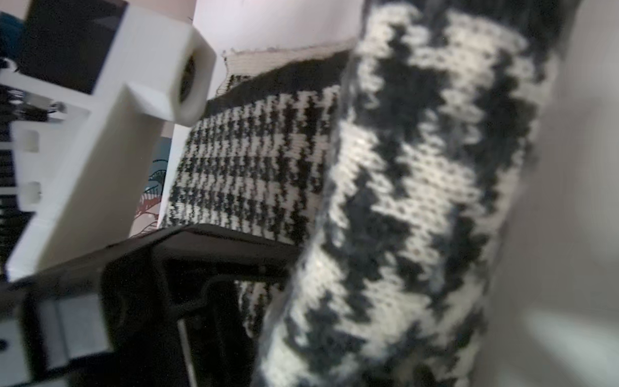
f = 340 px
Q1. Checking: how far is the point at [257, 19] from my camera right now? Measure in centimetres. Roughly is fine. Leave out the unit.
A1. 29

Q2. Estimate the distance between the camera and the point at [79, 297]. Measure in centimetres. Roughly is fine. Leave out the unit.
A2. 9

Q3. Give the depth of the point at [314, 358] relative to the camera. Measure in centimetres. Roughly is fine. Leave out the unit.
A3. 8

